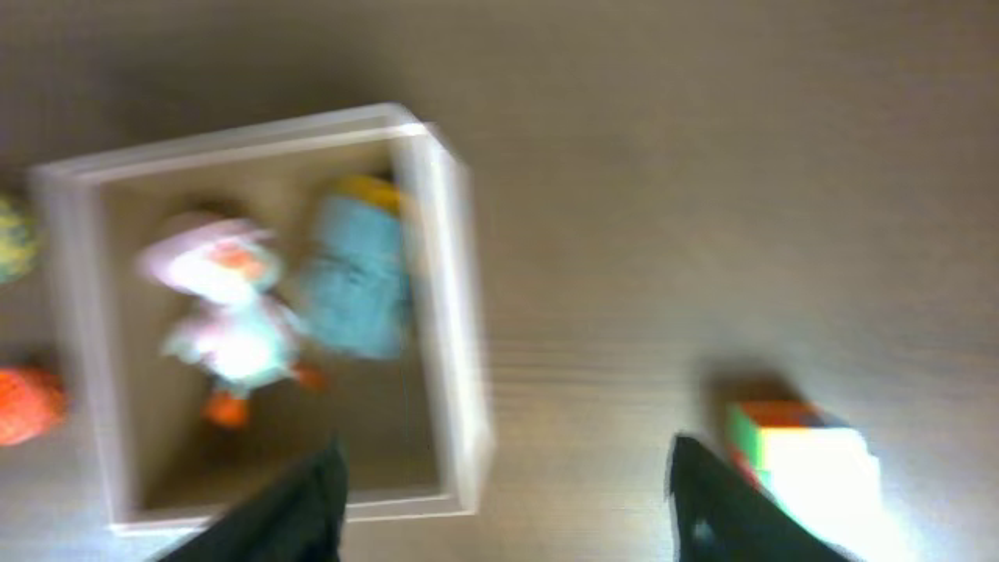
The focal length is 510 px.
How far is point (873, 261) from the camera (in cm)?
31.1
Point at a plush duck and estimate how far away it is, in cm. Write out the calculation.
Pixel: (213, 263)
Edges: (189, 214), (251, 391)
Apparent size = sqrt((251 - 189)**2 + (391 - 214)**2) = 188 px
True size ~ 11.6 cm
Depth = focal length * true size / apparent size = 510 * 11.6 / 188 = 31.5 cm
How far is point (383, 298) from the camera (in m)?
0.271
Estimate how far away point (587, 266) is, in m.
0.327
